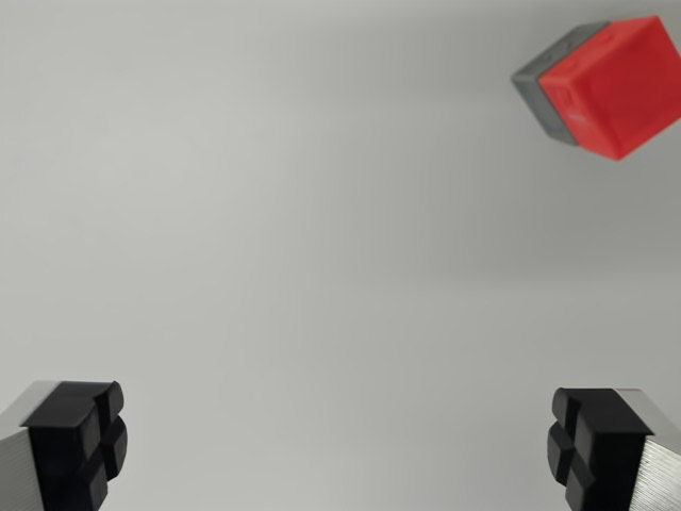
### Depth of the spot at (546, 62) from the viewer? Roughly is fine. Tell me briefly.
The camera sees the spot at (546, 62) at a depth of 0.35m.

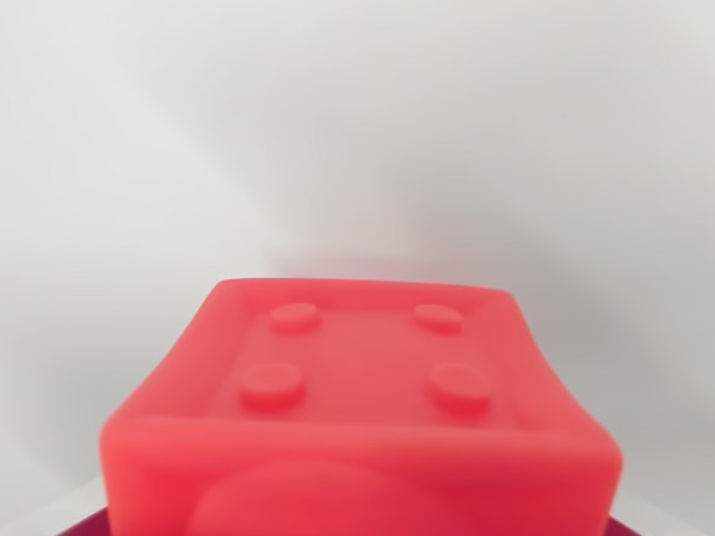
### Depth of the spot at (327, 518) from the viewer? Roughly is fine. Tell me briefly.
The camera sees the spot at (327, 518) at a depth of 0.07m.

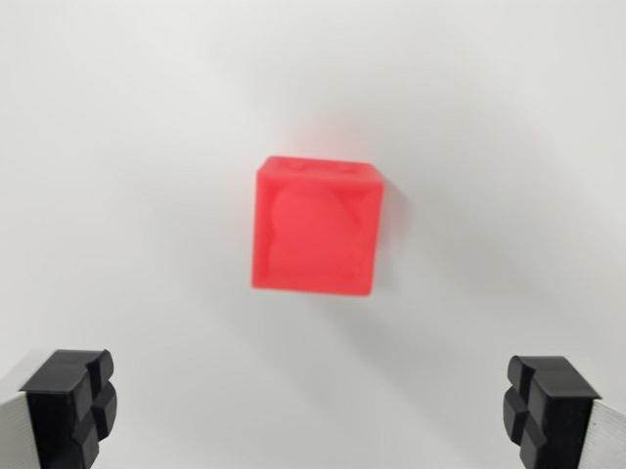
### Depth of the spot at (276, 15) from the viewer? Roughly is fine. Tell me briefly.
The camera sees the spot at (276, 15) at a depth of 0.24m.

